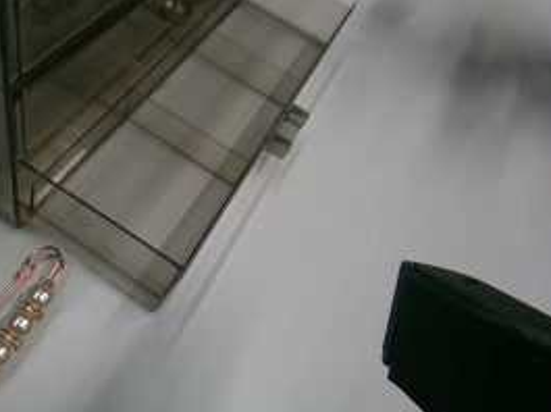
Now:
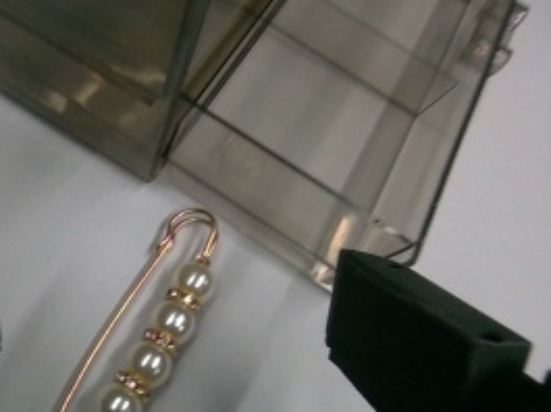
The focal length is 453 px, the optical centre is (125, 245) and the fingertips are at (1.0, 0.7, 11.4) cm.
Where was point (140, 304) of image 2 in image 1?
[3, 313]
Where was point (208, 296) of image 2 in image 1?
[52, 308]
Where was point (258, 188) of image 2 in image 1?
[102, 236]
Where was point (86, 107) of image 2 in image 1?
out of view
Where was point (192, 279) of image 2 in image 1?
[37, 295]
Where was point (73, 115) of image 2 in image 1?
out of view
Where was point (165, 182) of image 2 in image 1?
[32, 228]
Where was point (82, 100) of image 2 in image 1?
out of view
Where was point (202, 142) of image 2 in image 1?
[60, 201]
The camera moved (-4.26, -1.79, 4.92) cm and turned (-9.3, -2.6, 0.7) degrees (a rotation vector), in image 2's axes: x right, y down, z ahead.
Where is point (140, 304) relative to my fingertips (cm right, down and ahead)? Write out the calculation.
Same point in image 1: (3, 313)
Lens distortion: small
Corrected for the turn = (3, 313) rotated by (9.3, 2.6, -0.7) degrees = (26, 240)
Parallax in x = 26 - 140 = -114 px
Pixels from centre = 26 - 125 = -99 px
Depth = (focal length × move right - pixels from centre × move ahead) / parallax = (453 × (-4.26) - (-99) × 4.92) / (-114) = (-1929.78 - (-487.08)) / (-114) = -1442.7 / (-114) = 12.7 cm
Right of the camera = (x - centre x) × depth / focal length = (140 - 125) × 12.7 / 453 = 0.4 cm
Down from the camera = (y - centre y) × depth / focal length = (304 - 245) × 12.7 / 453 = 1.7 cm
From the fingertips = (right, down, depth) - fingertips = (0.4, 1.7, 12.7) - (1.0, 0.7, 11.4) = (-0.6, 1.0, 1.3) cm
Between the fingers? maybe
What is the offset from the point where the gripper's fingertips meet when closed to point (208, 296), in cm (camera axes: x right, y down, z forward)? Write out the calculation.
Same point in image 1: (52, 308)
Lens distortion: small
Corrected for the turn = (52, 308) rotated by (9.3, 2.6, -0.7) degrees = (74, 235)
Parallax in x = 74 - 208 = -134 px
Pixels from centre = 74 - 125 = -51 px
Depth = (focal length × move right - pixels from centre × move ahead) / parallax = (453 × (-4.26) - (-51) × 4.92) / (-134) = (-1929.78 - (-250.92)) / (-134) = -1678.86 / (-134) = 12.5 cm
Right of the camera = (x - centre x) × depth / focal length = (208 - 125) × 12.5 / 453 = 2.3 cm
Down from the camera = (y - centre y) × depth / focal length = (296 - 245) × 12.5 / 453 = 1.4 cm
From the fingertips = (right, down, depth) - fingertips = (2.3, 1.4, 12.5) - (1.0, 0.7, 11.4) = (1.3, 0.7, 1.1) cm
Between the fingers? maybe
